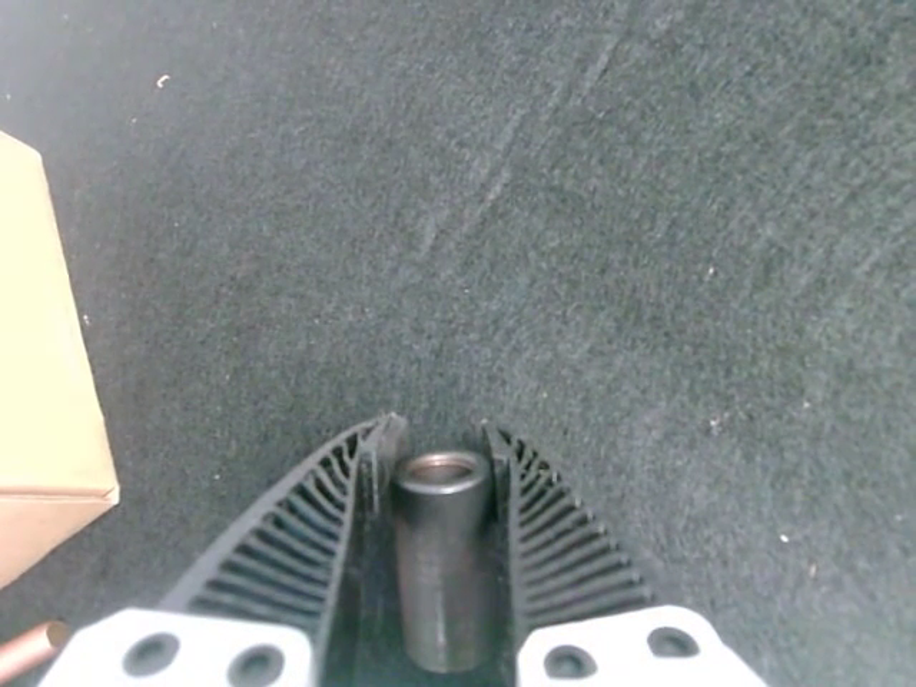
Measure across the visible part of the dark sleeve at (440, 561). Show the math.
True size ≈ 1.7 cm
Endpoints: (397, 561), (487, 561)
Size in pixels = 487 - 397 = 90 px
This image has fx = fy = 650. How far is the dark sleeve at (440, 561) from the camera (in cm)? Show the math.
Distance from the camera = focal length * true size / size in pixels = 650 * 1.7 / 90 = 12.3 cm
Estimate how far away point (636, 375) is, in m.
0.138
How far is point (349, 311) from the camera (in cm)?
17.6
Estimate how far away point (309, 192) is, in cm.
19.3
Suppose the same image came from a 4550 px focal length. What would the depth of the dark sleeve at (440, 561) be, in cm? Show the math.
Distance from the camera = focal length * true size / size in pixels = 4550 * 1.7 / 90 = 85.9 cm
